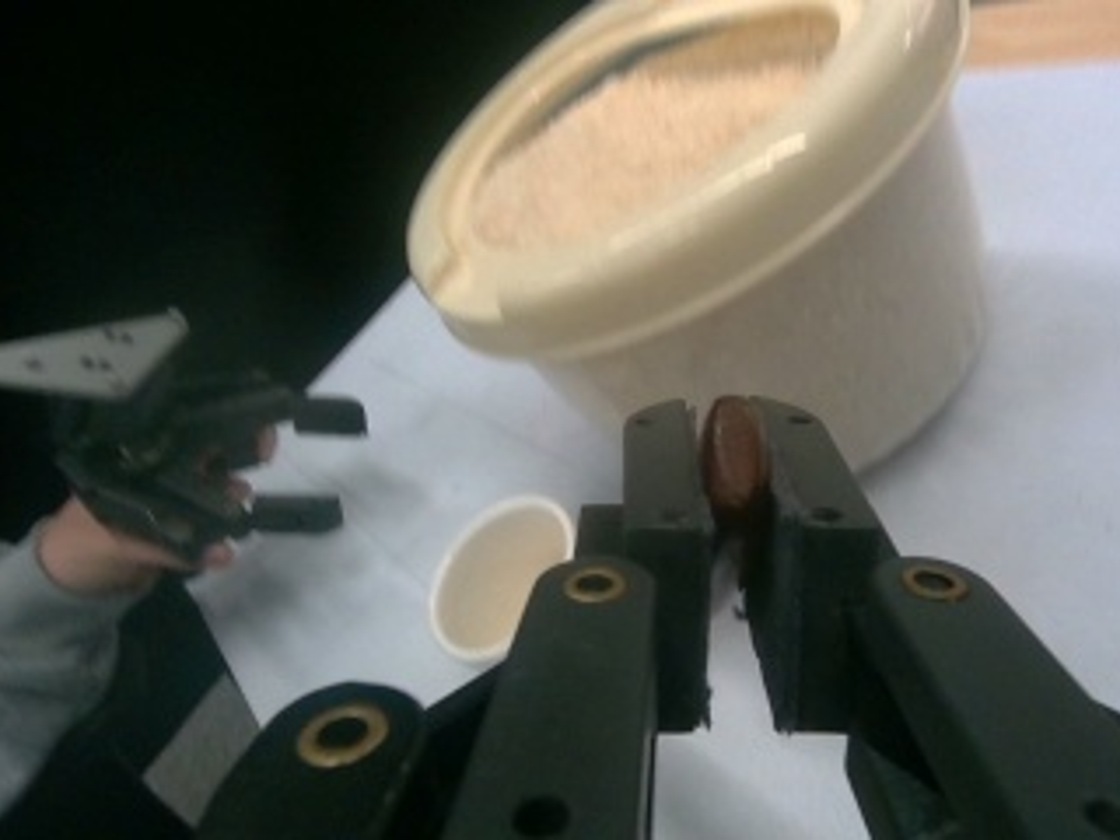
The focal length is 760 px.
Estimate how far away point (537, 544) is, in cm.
29.9
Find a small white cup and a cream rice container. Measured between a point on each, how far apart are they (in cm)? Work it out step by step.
Small white cup: at (512, 540), depth ≈ 29.7 cm
Cream rice container: at (694, 236), depth ≈ 19.1 cm
Difference in the image plane ≈ 11.4 cm
Depth difference = 29.7 − 19.1 = 10.6 cm
Total distance = √(difference in the image plane² + depth difference²) = √(11.4² + 10.6²) = 15.6 cm
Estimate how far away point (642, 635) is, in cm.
6.4
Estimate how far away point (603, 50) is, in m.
0.309
